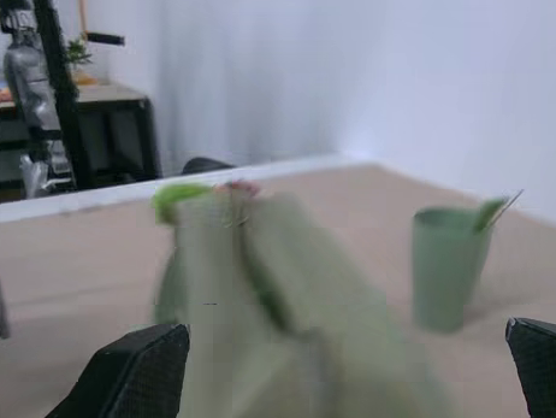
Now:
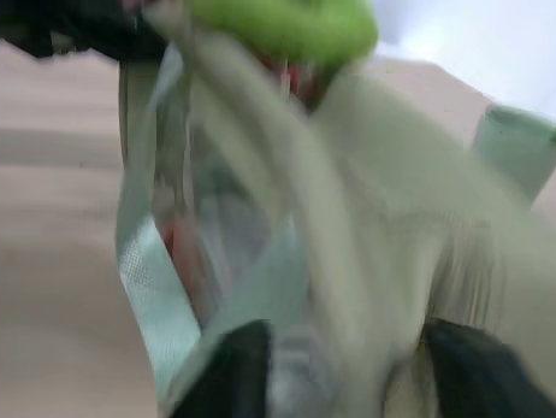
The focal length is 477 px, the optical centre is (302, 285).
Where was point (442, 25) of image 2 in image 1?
[372, 132]
